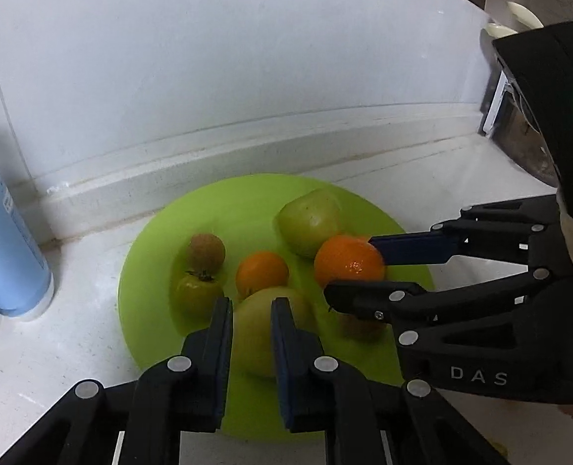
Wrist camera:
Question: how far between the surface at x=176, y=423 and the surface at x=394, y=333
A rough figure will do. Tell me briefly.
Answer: Roughly 83 mm.

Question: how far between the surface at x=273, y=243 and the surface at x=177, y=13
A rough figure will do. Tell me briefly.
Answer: Roughly 192 mm.

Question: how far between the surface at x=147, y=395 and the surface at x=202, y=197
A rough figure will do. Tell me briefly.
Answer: Roughly 200 mm.

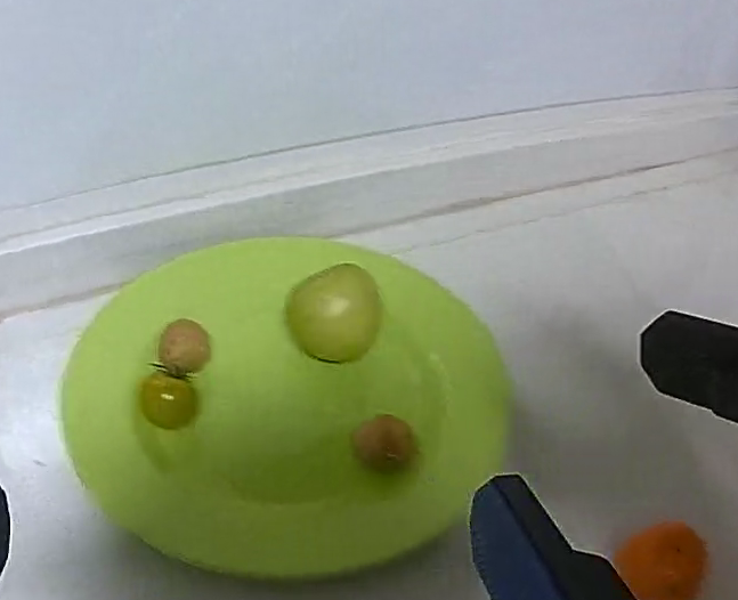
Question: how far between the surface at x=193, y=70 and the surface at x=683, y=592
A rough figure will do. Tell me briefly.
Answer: Roughly 350 mm.

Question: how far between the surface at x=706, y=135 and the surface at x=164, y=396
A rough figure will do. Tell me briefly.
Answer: Roughly 539 mm.

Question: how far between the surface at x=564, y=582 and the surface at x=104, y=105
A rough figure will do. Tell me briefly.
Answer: Roughly 340 mm.

